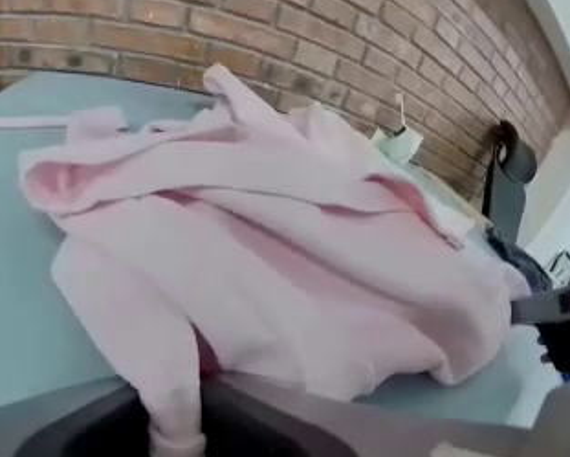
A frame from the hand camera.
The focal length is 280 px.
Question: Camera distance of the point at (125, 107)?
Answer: Maybe 33.9cm.

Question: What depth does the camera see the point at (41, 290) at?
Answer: It's 10.1cm away.

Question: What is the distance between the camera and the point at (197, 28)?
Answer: Approximately 47.2cm.

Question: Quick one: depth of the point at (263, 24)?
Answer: Roughly 52.3cm.

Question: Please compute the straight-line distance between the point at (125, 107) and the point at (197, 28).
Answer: 26.8cm or so.

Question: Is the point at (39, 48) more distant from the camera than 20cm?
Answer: yes

